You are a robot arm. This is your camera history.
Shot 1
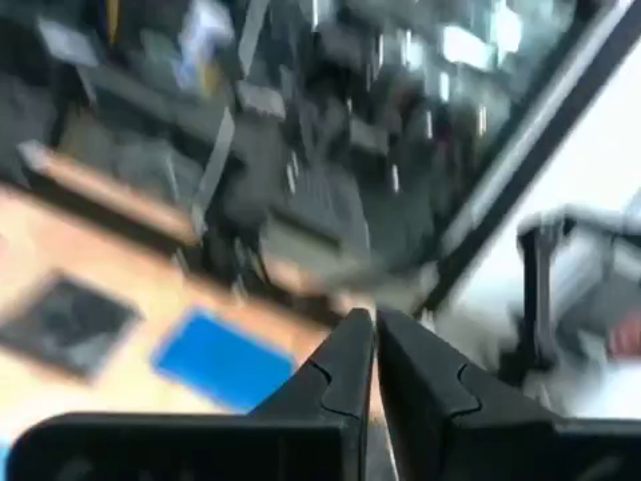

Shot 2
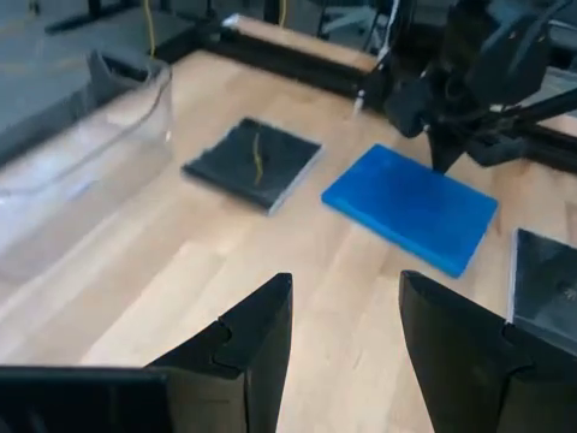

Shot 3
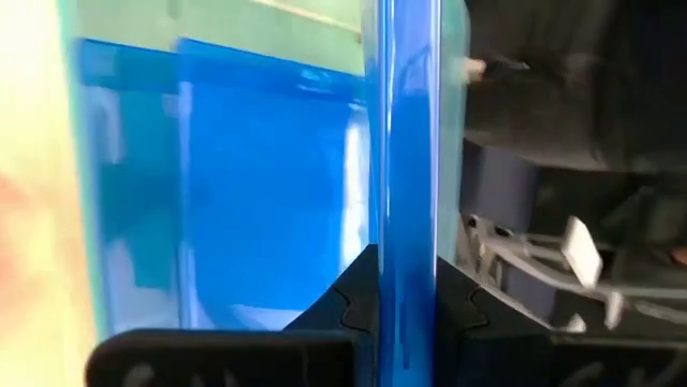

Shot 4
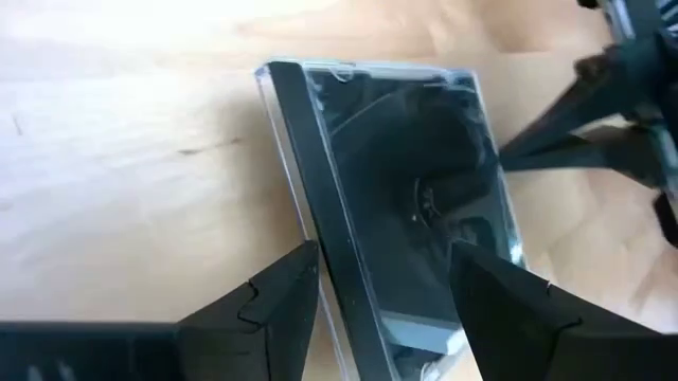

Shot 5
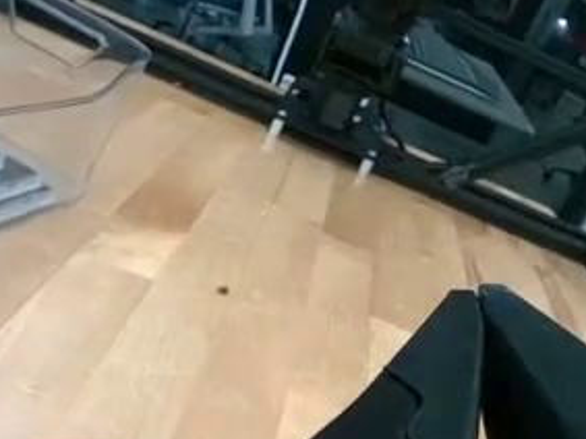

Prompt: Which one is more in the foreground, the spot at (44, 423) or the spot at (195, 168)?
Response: spot at (44, 423)

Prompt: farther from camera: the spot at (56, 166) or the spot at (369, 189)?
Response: spot at (369, 189)

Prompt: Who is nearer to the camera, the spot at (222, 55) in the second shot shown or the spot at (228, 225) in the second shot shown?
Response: spot at (228, 225) in the second shot shown

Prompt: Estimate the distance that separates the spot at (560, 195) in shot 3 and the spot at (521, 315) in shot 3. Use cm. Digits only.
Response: 128.3

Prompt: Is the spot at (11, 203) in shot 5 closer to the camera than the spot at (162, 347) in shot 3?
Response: no

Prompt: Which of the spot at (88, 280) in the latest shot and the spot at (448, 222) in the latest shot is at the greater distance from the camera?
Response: spot at (448, 222) in the latest shot

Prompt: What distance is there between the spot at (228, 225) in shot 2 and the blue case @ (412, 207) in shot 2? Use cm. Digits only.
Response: 21.7

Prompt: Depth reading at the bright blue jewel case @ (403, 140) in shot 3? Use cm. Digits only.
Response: 6.8

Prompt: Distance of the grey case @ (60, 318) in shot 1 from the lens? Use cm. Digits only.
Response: 49.3

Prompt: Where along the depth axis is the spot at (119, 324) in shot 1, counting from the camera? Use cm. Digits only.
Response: 53.2

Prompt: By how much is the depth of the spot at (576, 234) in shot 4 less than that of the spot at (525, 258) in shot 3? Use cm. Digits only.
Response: 87.3

